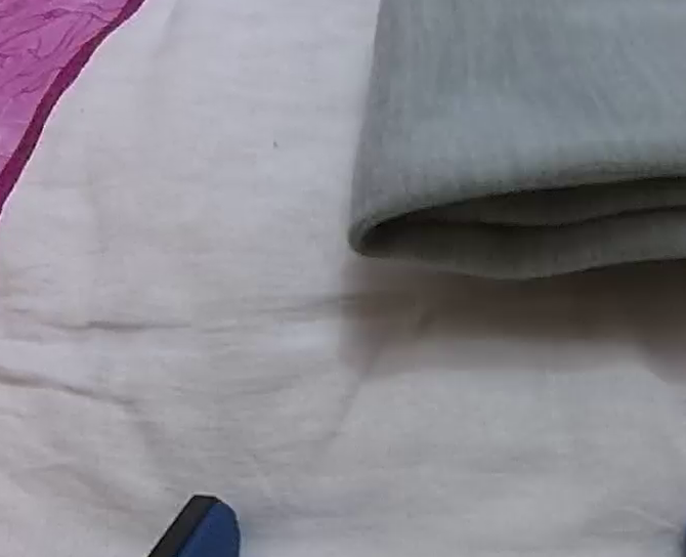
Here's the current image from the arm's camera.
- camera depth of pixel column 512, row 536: 96 mm
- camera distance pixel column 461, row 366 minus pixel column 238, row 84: -57 mm
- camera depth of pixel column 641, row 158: 93 mm
